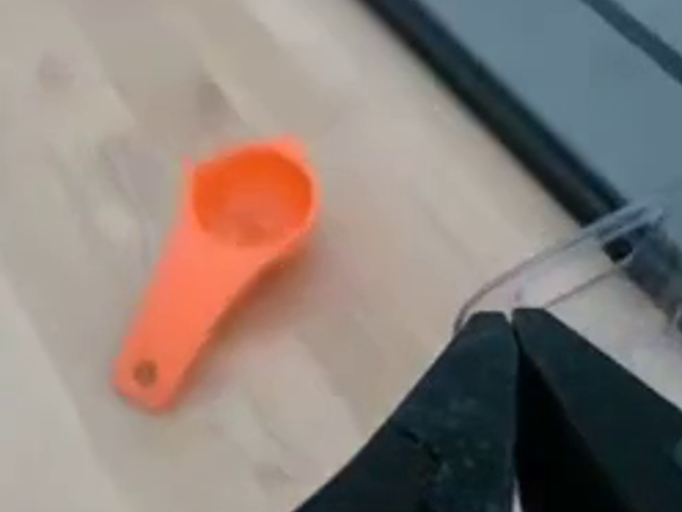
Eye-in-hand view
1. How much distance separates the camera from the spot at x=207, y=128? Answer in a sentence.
It's 47.6 cm away.
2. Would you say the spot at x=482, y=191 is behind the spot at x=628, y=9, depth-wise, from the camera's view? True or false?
false
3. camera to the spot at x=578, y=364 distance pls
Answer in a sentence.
The spot at x=578, y=364 sits about 8.7 cm away.
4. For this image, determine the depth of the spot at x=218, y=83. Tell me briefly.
Looks like 49.7 cm.
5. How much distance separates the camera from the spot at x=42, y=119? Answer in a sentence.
It's roughly 47.2 cm from the lens.
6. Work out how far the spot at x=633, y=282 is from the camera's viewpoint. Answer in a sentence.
It's roughly 42.9 cm from the lens.
